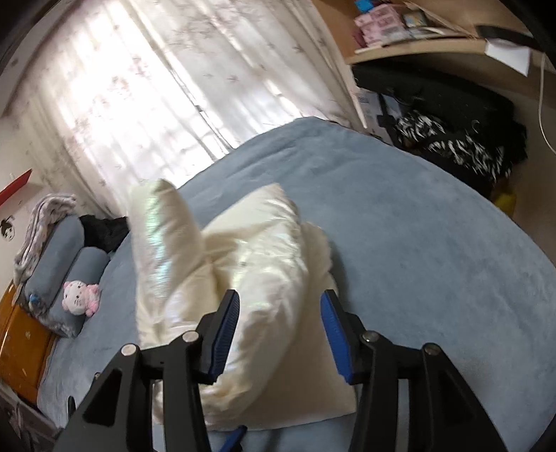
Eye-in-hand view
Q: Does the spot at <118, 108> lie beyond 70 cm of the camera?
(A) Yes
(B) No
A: (A) Yes
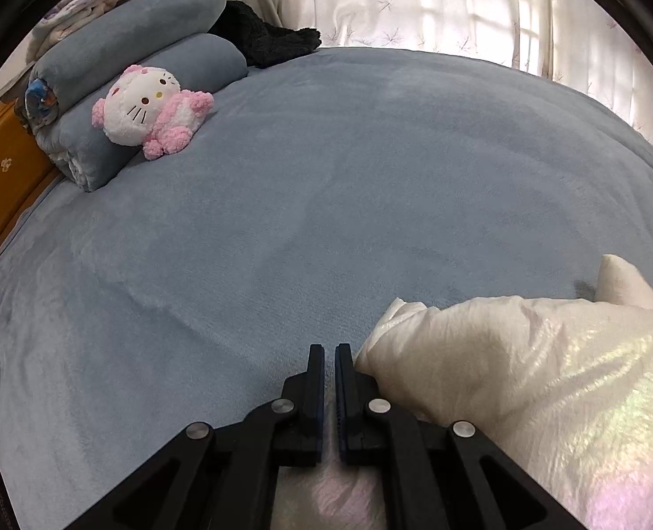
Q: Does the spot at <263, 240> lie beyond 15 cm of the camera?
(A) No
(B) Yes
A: (B) Yes
